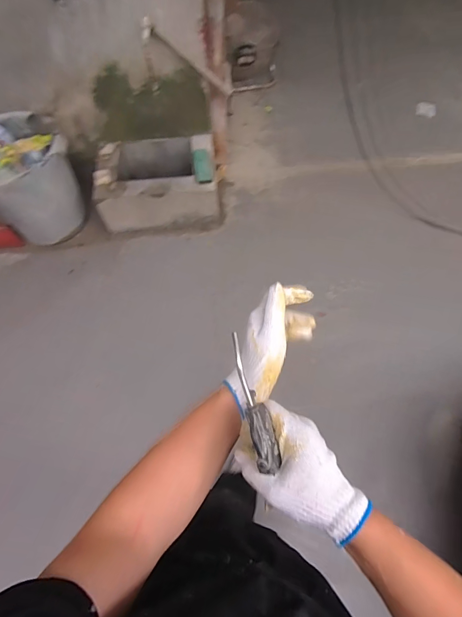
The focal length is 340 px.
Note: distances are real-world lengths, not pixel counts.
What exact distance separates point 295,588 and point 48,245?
6.464 ft

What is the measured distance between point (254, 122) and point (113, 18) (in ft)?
3.495

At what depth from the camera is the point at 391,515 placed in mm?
1254

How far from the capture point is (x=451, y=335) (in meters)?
1.446

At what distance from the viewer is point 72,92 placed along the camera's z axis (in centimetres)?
150.7

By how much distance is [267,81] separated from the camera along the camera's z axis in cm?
227.0

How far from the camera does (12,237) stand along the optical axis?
1810 mm

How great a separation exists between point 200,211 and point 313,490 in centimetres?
161.2

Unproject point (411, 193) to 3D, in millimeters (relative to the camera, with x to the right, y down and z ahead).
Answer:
(967, -613, 1821)

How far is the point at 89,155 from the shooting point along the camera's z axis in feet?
5.925

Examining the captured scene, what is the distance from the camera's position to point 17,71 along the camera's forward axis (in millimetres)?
1545

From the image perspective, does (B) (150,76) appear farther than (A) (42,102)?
No

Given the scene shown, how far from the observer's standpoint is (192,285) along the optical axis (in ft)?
5.965

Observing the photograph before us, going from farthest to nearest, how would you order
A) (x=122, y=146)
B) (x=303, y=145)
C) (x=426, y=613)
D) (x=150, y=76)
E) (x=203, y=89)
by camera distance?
(x=303, y=145), (x=122, y=146), (x=203, y=89), (x=150, y=76), (x=426, y=613)

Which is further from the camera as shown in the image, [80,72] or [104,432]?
[104,432]

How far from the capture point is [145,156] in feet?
5.971

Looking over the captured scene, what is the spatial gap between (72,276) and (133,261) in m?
0.319

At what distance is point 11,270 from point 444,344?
2074 millimetres

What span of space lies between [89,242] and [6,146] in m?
0.637

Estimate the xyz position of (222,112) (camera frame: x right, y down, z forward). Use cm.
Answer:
(-4.2, -99.5, 172.9)

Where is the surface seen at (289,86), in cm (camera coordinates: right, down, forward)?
(38.5, -144.9, 222.8)

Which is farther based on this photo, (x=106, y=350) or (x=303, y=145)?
(x=303, y=145)

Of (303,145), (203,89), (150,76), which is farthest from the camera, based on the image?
(303,145)
